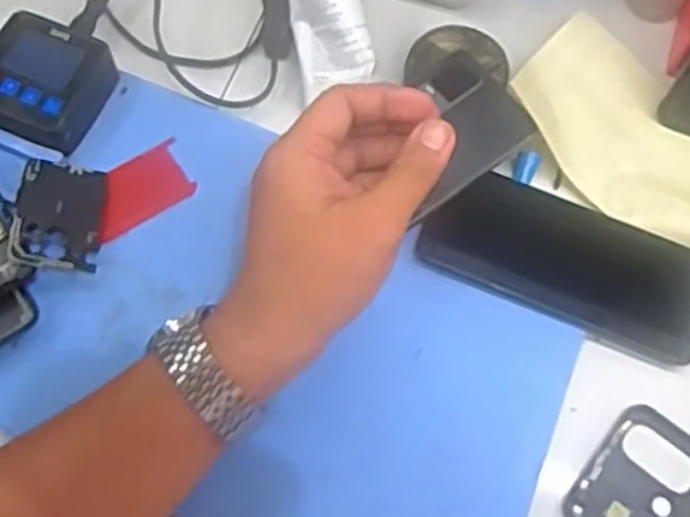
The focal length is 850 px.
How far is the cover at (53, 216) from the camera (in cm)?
47.7
